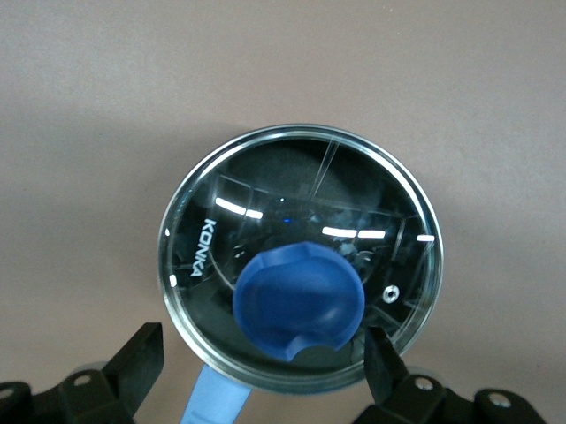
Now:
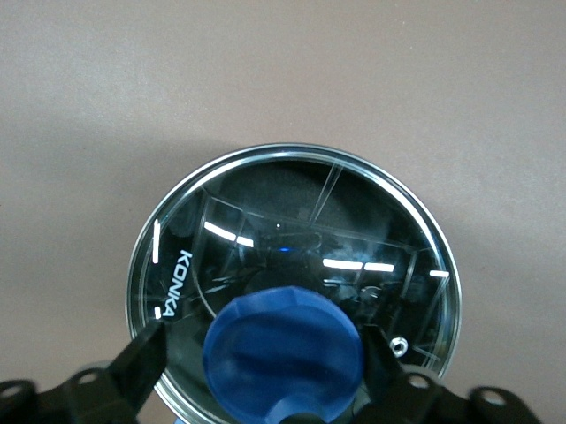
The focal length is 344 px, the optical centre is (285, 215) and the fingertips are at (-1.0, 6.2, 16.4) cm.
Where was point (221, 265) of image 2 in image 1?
[236, 233]
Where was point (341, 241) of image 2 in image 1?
[338, 212]
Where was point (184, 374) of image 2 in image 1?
[204, 332]
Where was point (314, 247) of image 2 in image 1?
[314, 218]
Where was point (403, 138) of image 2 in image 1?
[392, 116]
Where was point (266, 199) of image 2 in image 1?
[271, 175]
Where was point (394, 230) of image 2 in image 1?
[385, 199]
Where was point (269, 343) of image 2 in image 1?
[288, 288]
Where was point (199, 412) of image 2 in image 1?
[223, 358]
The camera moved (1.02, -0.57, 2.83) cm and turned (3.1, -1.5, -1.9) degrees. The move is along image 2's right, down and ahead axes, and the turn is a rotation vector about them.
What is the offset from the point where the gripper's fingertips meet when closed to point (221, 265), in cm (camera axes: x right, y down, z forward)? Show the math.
In image 1: (236, 233)
Lens distortion: small
Corrected for the turn = (236, 233) rotated by (-3.1, 1.5, 1.9) degrees = (244, 250)
Shift in x = 244 − 221 = 23 px
Pixels from centre = 244 − 285 = -41 px
Depth = (focal length × move right − pixels from centre × move ahead) ÷ shift = (344 × 1.02 − (-41) × 2.83) ÷ 23 = (350.88 − (-116.03)) ÷ 23 = 466.91 ÷ 23 = 20.3 cm
Right of the camera = (x − centre x) × depth ÷ focal length = (221 − 285) × 20.3 ÷ 344 = -3.8 cm
Down from the camera = (y − centre y) × depth ÷ focal length = (265 − 215) × 20.3 ÷ 344 = 3.0 cm
Offset = (right, down, depth) − fingertips = (-3.8, 3.0, 20.3) − (-1.0, 6.2, 16.4) = (-2.8, -3.2, 3.9) cm
Between the fingers? no
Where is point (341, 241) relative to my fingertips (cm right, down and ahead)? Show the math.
In image 1: (338, 212)
Lens distortion: small, but there's too little parallax to triangulate reliably
Depth by eye ≈ 19.6 cm
Right of the camera = (x − centre x) × depth ÷ focal length = (341 − 285) × 19.6 ÷ 344 = 3.2 cm
Down from the camera = (y − centre y) × depth ÷ focal length = (241 − 215) × 19.6 ÷ 344 = 1.5 cm
Offset = (right, down, depth) − fingertips = (3.2, 1.5, 19.6) − (-1.0, 6.2, 16.4) = (4.2, -4.7, 3.2) cm
Between the fingers? no
